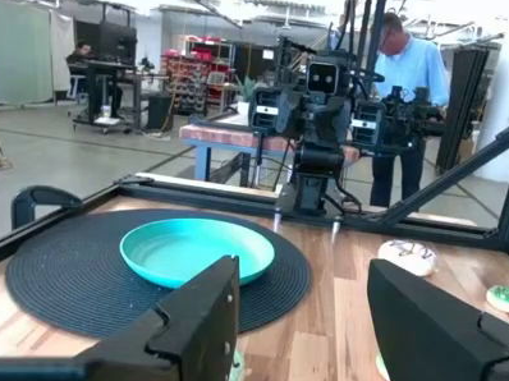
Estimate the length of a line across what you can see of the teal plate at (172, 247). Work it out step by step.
Physical size: about 19.6 cm
Edge pixels: (122, 253), (274, 253)
Size in pixels = 274 - 122 = 152 px
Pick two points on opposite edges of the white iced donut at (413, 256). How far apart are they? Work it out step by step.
Physical size: about 8.2 cm
Edge pixels: (383, 243), (434, 267)
Size in pixels = sqrt((434 - 383)^2 + (267 - 243)^2) = 56 px
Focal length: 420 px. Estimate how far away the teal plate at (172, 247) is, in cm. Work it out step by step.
Depth = focal length * physical size / size in pixels = 420 * 19.6 / 152 = 54.2 cm
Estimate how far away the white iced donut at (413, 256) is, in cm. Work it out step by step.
Depth = focal length * physical size / size in pixels = 420 * 8.2 / 56 = 61.5 cm
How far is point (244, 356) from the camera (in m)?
0.393
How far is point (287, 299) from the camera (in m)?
0.498
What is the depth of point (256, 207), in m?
0.803
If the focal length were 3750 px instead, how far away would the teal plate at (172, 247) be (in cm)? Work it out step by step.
Depth = focal length * physical size / size in pixels = 3750 * 19.6 / 152 = 483.6 cm
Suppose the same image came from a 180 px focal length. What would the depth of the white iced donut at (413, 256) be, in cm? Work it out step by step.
Depth = focal length * physical size / size in pixels = 180 * 8.2 / 56 = 26.4 cm
